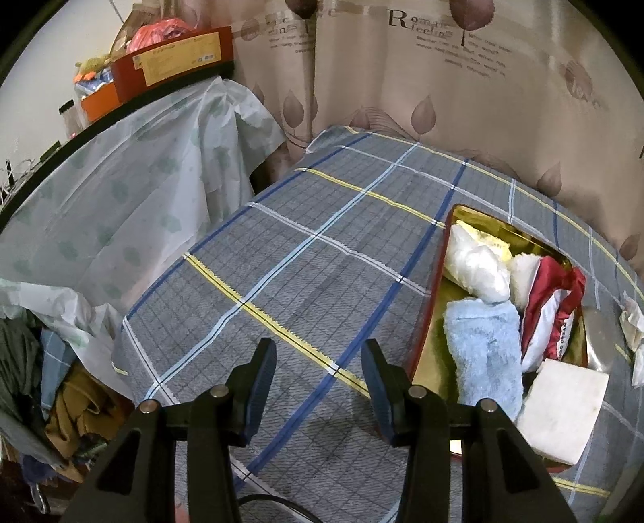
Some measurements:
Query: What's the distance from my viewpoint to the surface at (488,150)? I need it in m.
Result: 0.342 m
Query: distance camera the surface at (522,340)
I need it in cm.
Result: 14.5 cm
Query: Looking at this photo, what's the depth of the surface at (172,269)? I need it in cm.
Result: 25.0 cm
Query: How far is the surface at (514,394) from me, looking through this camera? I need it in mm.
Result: 119 mm
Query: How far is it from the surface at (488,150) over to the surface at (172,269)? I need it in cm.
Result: 55.6 cm
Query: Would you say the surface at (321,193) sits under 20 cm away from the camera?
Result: no
